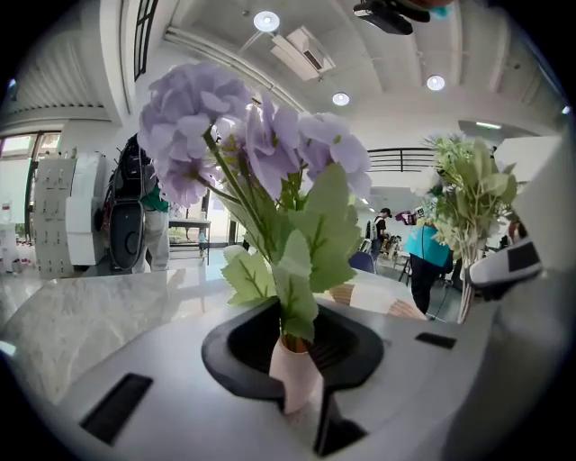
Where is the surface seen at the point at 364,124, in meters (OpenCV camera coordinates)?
(3.077, -4.124, 4.164)

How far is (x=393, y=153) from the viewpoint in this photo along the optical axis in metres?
3.638

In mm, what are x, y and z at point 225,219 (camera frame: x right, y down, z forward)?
(-1661, -263, 3494)

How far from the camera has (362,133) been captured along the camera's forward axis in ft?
14.067

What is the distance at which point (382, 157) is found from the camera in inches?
153.46

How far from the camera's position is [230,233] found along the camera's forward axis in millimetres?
3656

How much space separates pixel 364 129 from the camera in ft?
13.830

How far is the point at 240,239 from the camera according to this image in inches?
152.68

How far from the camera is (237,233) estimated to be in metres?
3.792

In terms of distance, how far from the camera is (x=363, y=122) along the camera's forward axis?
418.9 cm

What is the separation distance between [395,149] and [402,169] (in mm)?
751

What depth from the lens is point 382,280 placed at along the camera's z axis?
0.554m

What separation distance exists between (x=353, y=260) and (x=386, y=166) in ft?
16.132

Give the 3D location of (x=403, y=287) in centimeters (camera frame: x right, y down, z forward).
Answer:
(53.9, 27.2, 48.7)
